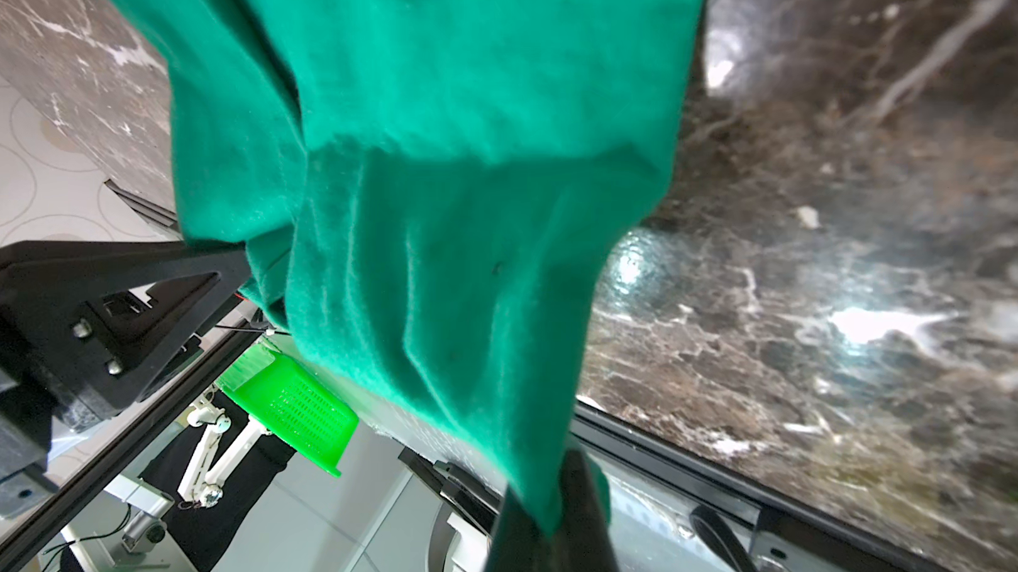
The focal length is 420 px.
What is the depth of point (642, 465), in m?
0.217
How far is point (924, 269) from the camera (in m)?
0.080
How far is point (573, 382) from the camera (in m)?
0.085
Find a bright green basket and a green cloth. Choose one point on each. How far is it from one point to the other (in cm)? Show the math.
Bright green basket: pixel (268, 384), depth ≈ 75.0 cm
Green cloth: pixel (419, 30), depth ≈ 8.5 cm
Difference in the image plane ≈ 55.2 cm
Depth difference = 75.0 - 8.5 = 66.5 cm
Total distance = sqrt(difference in the image plane^2 + depth difference^2) = sqrt(55.2^2 + 66.5^2) = 86.4 cm
